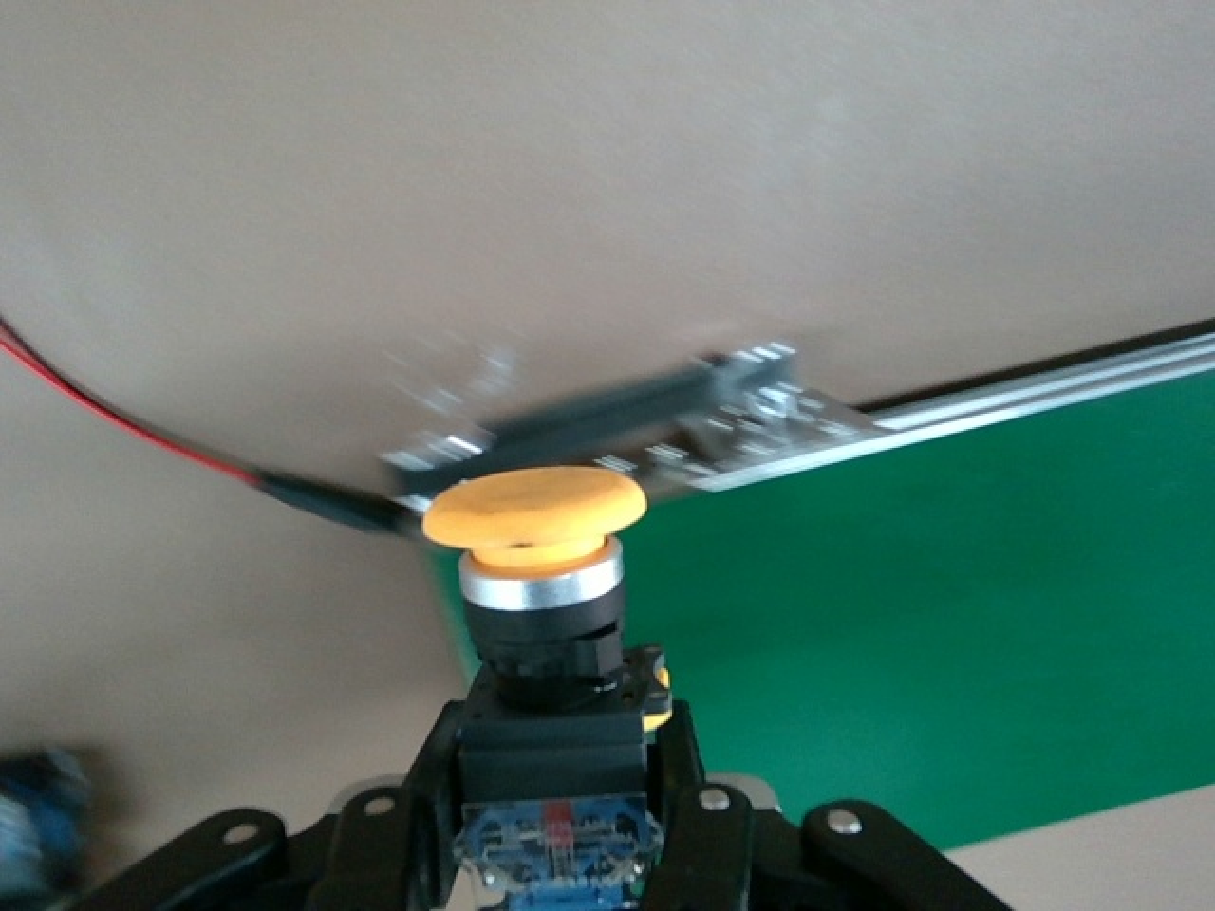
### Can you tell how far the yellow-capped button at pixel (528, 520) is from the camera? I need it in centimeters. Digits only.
12

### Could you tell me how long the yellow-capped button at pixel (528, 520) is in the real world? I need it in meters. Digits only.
0.04

